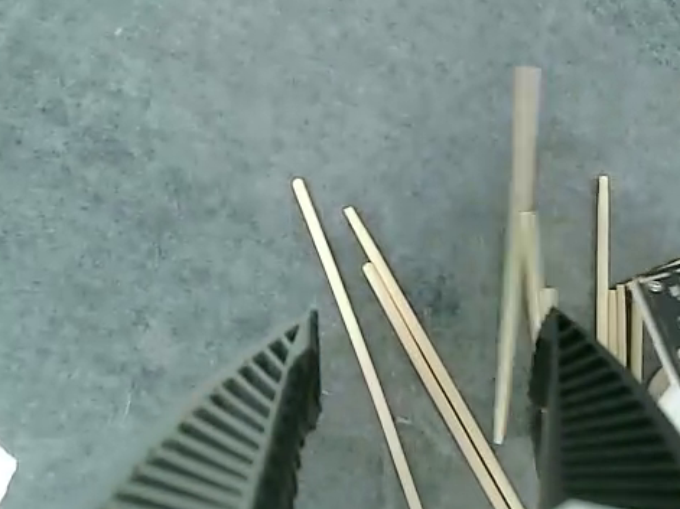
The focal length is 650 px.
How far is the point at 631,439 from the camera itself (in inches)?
3.48

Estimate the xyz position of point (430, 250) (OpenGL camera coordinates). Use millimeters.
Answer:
(45, 2, -320)

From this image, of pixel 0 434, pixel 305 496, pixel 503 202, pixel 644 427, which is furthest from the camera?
pixel 503 202

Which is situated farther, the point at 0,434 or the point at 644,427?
the point at 0,434

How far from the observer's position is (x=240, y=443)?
0.093 meters

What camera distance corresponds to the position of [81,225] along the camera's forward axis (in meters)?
0.287

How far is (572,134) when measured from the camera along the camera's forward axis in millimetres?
340

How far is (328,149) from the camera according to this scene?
31.1 cm

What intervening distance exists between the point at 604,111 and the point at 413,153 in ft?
0.369

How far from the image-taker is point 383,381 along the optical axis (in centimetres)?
31.2

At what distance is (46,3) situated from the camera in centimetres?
28.8

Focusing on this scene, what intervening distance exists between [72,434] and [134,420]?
2.5 centimetres

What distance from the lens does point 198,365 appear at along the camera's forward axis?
0.295 meters

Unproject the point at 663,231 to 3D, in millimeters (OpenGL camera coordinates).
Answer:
(177, 13, -349)

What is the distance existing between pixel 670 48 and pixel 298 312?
0.255 metres

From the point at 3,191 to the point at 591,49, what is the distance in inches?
11.68

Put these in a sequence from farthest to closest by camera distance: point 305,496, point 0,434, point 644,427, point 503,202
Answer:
point 503,202, point 305,496, point 0,434, point 644,427

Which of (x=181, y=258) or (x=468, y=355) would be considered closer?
(x=181, y=258)

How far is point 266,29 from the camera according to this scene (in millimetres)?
307

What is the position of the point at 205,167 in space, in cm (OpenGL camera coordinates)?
(-6.1, 3.9, -29.8)

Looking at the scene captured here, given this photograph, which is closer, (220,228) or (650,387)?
(220,228)

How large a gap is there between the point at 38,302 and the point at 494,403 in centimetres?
21.4

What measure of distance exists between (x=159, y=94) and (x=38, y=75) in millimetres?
50
